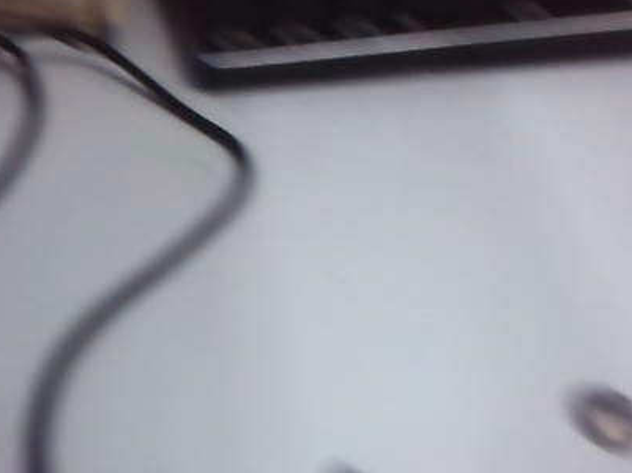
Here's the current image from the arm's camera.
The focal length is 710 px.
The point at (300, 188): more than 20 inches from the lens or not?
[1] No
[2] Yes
[1]
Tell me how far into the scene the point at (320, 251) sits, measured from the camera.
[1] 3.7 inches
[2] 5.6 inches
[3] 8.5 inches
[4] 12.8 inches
[3]
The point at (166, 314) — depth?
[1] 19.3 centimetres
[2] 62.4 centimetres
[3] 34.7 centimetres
[1]
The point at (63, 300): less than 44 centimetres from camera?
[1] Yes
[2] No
[1]
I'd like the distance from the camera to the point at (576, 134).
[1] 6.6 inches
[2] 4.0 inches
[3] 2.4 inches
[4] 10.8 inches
[4]
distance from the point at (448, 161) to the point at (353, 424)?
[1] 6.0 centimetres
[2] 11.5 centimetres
[2]
